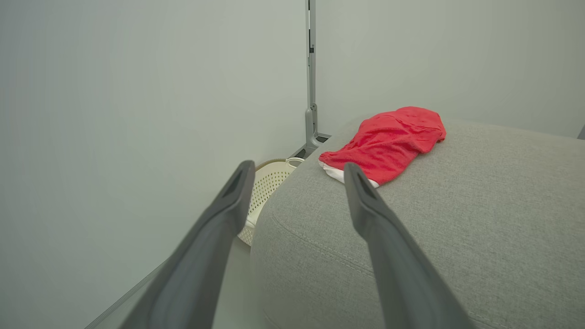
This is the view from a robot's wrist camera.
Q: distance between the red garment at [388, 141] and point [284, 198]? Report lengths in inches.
7.1 in

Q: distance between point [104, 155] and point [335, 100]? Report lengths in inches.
35.1 in

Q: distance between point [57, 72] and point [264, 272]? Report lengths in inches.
17.0 in

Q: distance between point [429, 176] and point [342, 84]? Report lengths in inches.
30.0 in

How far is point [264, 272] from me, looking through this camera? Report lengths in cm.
31.6 cm

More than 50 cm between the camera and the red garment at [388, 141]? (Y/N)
N

